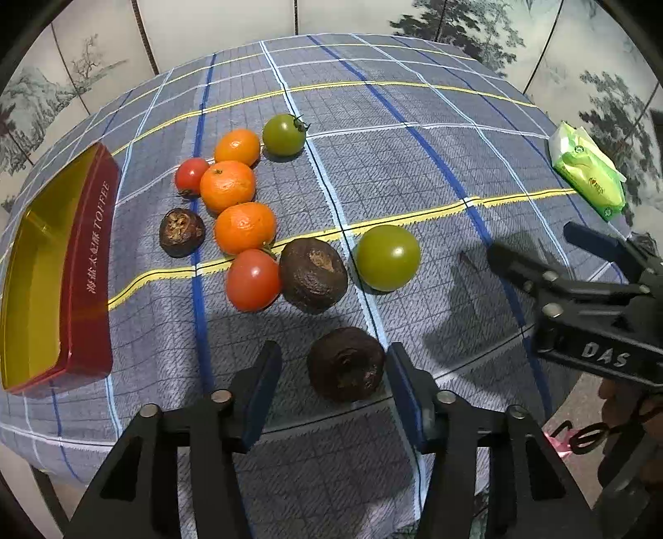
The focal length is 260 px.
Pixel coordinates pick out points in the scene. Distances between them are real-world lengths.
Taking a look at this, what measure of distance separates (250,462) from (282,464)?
18 mm

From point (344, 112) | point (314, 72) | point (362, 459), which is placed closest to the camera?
point (362, 459)

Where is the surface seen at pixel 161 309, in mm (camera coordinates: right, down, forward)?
(-107, 18, 132)

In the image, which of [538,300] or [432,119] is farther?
[432,119]

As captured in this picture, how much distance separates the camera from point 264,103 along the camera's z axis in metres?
0.23

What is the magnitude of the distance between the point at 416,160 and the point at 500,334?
0.512 feet

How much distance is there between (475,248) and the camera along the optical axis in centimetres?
16.4

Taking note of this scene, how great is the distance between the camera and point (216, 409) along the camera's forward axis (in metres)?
0.07

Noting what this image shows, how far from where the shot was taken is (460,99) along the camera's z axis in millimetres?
258

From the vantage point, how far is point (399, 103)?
236mm

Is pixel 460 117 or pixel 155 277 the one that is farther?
pixel 460 117

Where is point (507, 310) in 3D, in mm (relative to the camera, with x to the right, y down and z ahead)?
(123, 21, 147)

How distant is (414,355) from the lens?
0.14m

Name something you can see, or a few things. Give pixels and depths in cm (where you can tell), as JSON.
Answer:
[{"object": "big dark fruit", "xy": [313, 275], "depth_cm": 12.0}, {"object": "larger red tomato", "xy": [253, 280], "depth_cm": 12.3}, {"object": "open red toffee tin", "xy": [89, 265]}, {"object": "tabletop", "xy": [435, 137], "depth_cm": 21.3}, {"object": "small red tomato", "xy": [191, 176], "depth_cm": 15.6}]

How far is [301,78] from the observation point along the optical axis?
0.26 meters

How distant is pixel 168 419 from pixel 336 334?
0.267 ft

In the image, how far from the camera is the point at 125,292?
14.1 centimetres

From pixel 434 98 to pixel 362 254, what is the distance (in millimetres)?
279
